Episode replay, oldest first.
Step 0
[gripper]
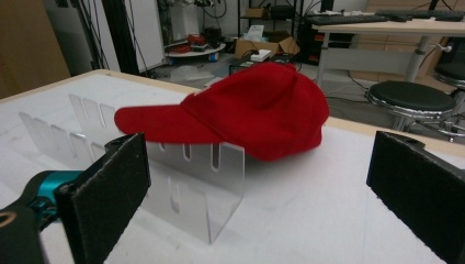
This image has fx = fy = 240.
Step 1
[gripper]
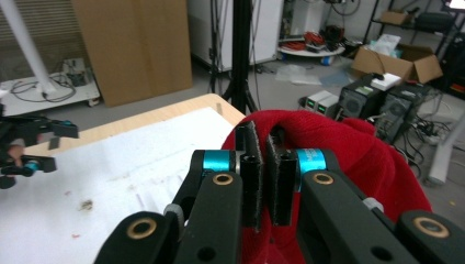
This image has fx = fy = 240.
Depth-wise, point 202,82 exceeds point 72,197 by 1.88 metres.
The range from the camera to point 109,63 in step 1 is 1.72 metres.
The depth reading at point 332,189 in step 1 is 0.07 metres.
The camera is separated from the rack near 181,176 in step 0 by 0.29 metres.
